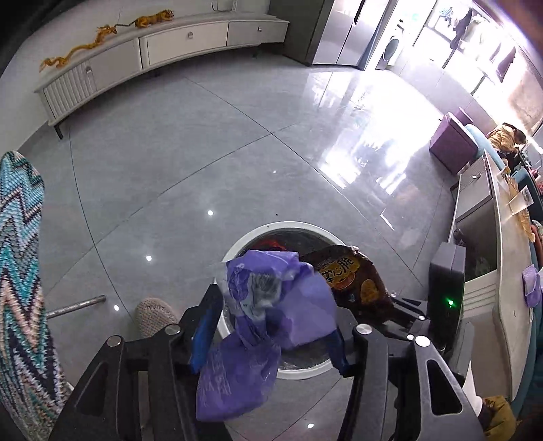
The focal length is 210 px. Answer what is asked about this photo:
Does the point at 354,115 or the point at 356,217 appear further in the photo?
the point at 354,115

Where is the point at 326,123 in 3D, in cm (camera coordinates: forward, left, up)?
(92.0, -29.6, 57.3)

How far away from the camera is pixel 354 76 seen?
142.8 centimetres

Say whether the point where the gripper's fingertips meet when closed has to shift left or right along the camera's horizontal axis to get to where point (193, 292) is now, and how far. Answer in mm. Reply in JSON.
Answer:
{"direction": "left", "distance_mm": 197}

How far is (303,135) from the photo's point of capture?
837 millimetres

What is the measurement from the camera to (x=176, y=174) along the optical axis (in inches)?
25.57

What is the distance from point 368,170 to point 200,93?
932mm

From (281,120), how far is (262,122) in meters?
0.094

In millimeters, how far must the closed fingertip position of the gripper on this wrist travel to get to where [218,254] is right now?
458

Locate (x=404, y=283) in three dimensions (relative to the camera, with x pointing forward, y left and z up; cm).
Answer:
(63.6, -49.8, -17.4)

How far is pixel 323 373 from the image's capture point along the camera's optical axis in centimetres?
47.9

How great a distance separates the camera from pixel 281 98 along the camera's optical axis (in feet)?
3.134

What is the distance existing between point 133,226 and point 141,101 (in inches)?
31.23

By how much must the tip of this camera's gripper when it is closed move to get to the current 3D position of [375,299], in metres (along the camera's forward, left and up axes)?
(0.061, -0.112, -0.031)

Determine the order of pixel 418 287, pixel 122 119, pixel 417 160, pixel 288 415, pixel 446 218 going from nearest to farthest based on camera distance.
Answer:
pixel 288 415 → pixel 418 287 → pixel 122 119 → pixel 446 218 → pixel 417 160

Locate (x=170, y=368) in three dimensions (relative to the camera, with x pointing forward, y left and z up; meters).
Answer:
(0.057, 0.035, -0.047)

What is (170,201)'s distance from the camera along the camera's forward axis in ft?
1.986

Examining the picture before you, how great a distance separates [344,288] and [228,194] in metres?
0.518

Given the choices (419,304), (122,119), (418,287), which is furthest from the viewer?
(122,119)

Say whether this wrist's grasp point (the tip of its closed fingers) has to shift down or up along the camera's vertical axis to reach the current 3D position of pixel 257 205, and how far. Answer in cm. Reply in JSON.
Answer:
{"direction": "up", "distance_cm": 13.2}

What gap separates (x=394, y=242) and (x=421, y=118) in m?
1.771

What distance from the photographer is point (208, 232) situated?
1.926 feet

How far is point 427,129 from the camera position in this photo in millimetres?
1320

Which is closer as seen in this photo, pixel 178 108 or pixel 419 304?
pixel 419 304

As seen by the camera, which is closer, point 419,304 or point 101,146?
point 419,304

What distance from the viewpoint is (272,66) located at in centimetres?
116.6

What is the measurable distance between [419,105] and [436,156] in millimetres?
1279
